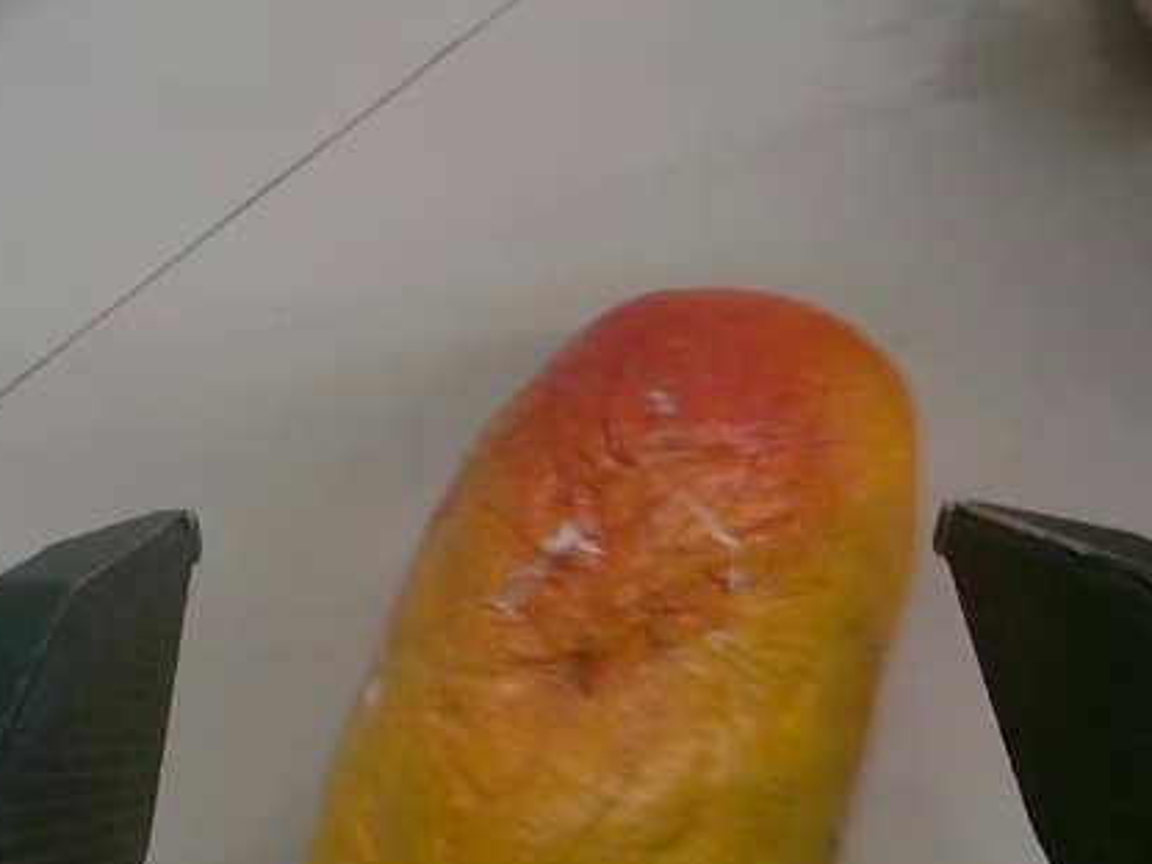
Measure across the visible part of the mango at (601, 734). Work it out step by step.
Physical span ≈ 4.9 cm
Edge pixels: (374, 673), (847, 801)
Span in pixels = √((847 - 374)² + (801 - 673)²) = 490 px
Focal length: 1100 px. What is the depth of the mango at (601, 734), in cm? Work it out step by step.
Depth = focal length · physical span / span in pixels = 1100 · 4.9 / 490 = 11.0 cm
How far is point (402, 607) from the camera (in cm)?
12.2
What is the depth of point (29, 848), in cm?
6.3
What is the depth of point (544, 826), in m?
0.097
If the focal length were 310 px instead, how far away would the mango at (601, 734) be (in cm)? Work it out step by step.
Depth = focal length · physical span / span in pixels = 310 · 4.9 / 490 = 3.1 cm
